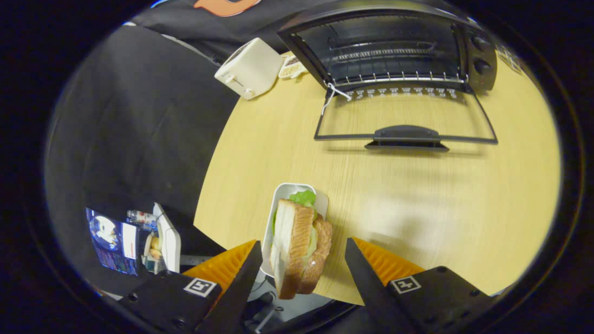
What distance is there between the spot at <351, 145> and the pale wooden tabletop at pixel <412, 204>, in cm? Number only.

13.9

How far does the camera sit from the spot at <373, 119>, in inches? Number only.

9.9

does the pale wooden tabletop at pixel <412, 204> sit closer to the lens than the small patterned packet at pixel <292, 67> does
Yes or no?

Yes.

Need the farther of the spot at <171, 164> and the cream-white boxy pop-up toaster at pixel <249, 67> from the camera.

spot at <171, 164>

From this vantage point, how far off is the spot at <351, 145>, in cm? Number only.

26.4

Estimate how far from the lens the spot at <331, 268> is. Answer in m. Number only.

0.198

